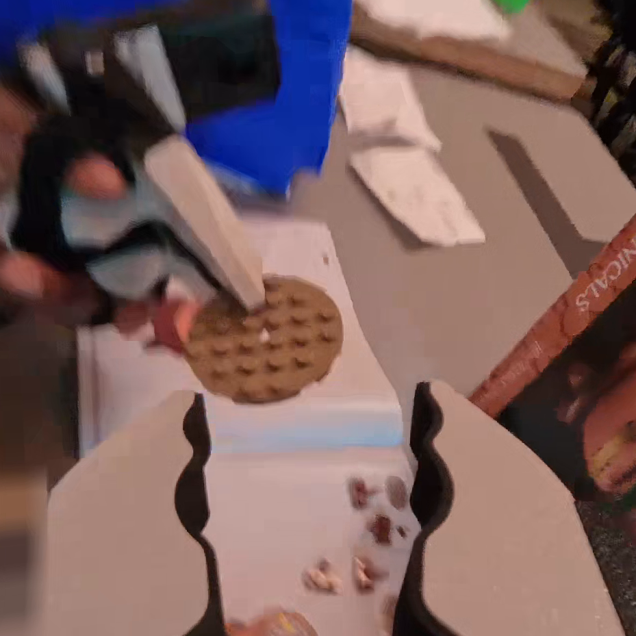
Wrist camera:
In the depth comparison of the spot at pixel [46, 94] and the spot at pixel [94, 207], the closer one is the spot at pixel [94, 207].
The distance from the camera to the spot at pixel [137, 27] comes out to 263 millimeters.
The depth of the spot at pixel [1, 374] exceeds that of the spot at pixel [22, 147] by 79 millimeters.
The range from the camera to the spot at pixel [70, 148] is 188 millimeters.
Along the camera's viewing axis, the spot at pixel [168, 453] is 98 millimeters out.
